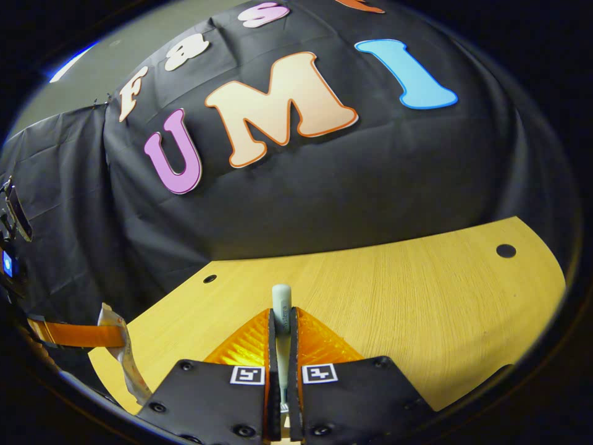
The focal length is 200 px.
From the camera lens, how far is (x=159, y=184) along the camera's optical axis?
640 mm

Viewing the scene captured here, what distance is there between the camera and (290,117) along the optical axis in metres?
0.46

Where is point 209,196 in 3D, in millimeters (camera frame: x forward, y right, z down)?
(608, -284, -98)

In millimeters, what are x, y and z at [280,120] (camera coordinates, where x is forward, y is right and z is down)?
(470, -39, -309)

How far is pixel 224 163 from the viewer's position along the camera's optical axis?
552 mm

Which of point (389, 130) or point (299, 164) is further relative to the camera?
point (299, 164)

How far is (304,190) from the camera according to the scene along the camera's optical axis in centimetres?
52.1

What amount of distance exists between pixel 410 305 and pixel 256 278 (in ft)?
1.27

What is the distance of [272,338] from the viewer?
0.302ft

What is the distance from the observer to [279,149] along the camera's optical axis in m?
0.50

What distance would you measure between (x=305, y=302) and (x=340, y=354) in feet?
0.94

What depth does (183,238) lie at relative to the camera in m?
0.71

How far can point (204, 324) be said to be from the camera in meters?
0.34

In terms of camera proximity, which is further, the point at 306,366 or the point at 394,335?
the point at 394,335

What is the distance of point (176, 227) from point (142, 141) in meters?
0.46

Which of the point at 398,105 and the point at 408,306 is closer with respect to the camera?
the point at 408,306

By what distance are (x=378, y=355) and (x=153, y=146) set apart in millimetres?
930

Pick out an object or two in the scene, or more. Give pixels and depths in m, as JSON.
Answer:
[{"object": "toothbrush", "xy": [281, 303], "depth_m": 0.130}]
